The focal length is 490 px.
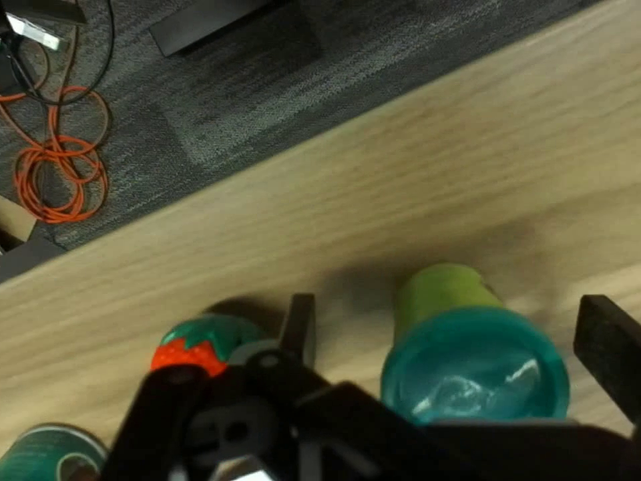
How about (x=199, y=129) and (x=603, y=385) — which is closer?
(x=603, y=385)

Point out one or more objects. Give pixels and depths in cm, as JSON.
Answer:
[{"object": "berry", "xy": [209, 341], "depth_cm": 16.0}, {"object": "table", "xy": [593, 168], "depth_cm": 16.1}, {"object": "teal tub", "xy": [477, 363], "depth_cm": 12.5}]

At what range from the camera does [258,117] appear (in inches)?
48.47

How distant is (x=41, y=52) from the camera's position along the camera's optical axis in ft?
4.034

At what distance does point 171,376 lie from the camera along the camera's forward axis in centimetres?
10.7

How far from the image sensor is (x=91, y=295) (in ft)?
0.634

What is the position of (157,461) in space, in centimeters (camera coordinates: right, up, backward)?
(-2.8, -3.8, -8.6)

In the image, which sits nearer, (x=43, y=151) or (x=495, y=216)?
(x=495, y=216)

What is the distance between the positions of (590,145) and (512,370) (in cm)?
8.4

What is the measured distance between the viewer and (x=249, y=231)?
0.180 m

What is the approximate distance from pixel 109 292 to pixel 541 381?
0.154m

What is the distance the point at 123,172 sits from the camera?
1.308 meters

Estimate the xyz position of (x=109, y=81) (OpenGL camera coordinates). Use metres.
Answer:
(-0.511, 0.387, -1.238)

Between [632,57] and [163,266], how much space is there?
0.175 m

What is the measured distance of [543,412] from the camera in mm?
129

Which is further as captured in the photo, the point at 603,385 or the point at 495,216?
the point at 495,216

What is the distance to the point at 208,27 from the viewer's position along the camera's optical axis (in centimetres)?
112.2

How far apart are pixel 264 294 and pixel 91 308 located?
0.067m
